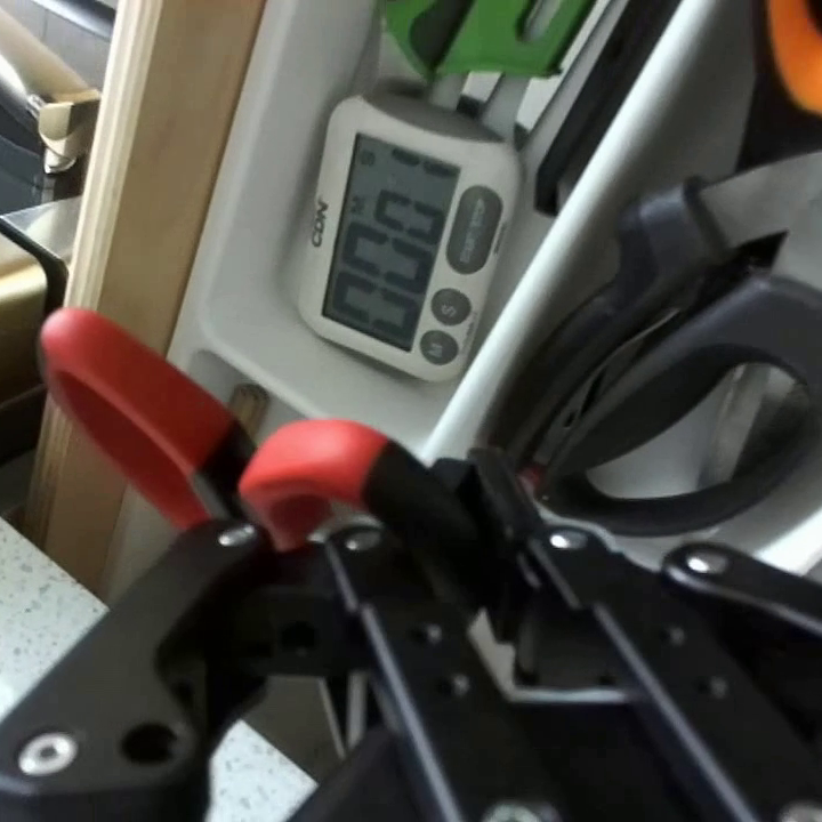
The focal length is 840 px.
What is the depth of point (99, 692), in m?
0.093
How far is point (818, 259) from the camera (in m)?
0.177
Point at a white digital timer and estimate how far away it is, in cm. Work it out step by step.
Position in the image: (419, 169)
Edges: (363, 354), (439, 107)
Size in the image = √((439 − 363)² + (354 − 107)²) = 258 px
True size ≈ 8.2 cm
Distance = focal length × true size ÷ size in the image = 840 × 8.2 ÷ 258 = 26.7 cm
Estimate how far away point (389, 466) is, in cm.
13.5
